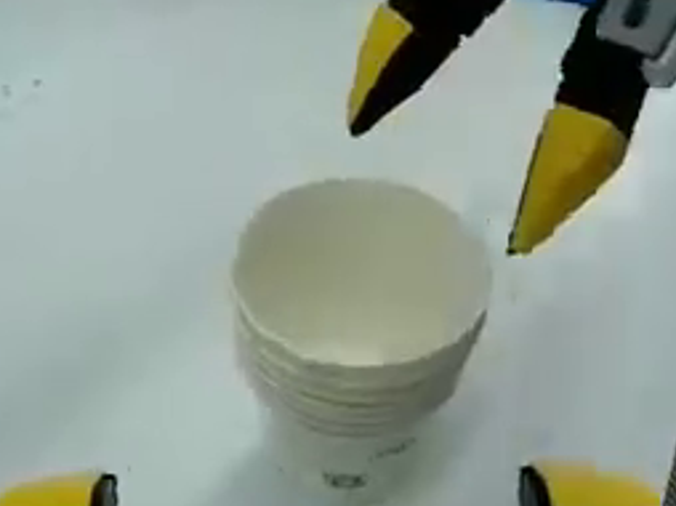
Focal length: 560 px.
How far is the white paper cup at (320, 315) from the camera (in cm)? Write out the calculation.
True span ≈ 7.0 cm
Endpoints: (233, 277), (458, 375)
Span in pixels = √((458 - 233)² + (375 - 277)²) = 245 px
Distance = focal length × true span / span in pixels = 560 × 7.0 / 245 = 16.0 cm
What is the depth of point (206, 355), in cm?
26.8
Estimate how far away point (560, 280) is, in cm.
30.3
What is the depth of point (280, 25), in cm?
61.3
